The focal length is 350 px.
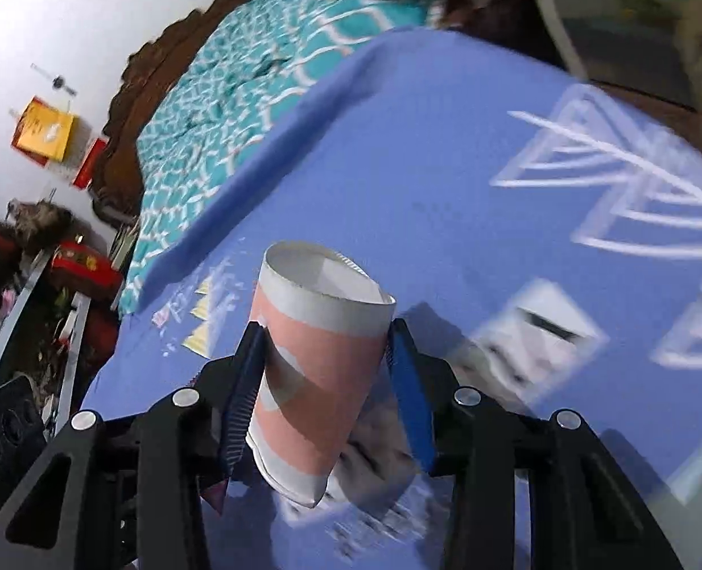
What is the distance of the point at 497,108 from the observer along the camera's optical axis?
0.195m

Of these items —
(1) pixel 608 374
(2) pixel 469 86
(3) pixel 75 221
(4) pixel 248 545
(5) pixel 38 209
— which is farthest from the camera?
(3) pixel 75 221

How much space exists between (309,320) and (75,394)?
1.706m

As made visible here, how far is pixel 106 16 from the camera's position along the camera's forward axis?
1.265m

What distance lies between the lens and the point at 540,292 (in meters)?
0.131

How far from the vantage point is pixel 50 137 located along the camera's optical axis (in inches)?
55.28

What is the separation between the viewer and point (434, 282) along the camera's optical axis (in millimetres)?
174

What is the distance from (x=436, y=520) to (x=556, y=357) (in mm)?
78

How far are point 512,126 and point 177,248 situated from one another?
1.539ft

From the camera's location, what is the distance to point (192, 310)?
389 mm

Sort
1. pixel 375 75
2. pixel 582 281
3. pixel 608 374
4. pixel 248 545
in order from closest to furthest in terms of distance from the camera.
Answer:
pixel 608 374
pixel 582 281
pixel 248 545
pixel 375 75

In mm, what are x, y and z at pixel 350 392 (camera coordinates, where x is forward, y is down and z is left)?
(117, 37, 0)

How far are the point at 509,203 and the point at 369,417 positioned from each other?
125 millimetres

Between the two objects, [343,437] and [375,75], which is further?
[375,75]

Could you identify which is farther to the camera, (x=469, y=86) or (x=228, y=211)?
(x=228, y=211)

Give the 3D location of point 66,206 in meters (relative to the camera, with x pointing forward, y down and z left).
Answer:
(1.706, -0.471, 1.873)

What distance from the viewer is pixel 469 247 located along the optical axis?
16.7 centimetres

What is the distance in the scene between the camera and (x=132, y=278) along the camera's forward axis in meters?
0.723

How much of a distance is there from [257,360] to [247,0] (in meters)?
2.423

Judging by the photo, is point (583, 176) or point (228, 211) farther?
point (228, 211)

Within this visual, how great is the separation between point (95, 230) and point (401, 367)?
2511 mm

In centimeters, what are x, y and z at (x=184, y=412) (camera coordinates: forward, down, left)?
(6.9, 2.9, 3.6)

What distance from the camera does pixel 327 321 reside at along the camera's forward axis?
0.355 ft
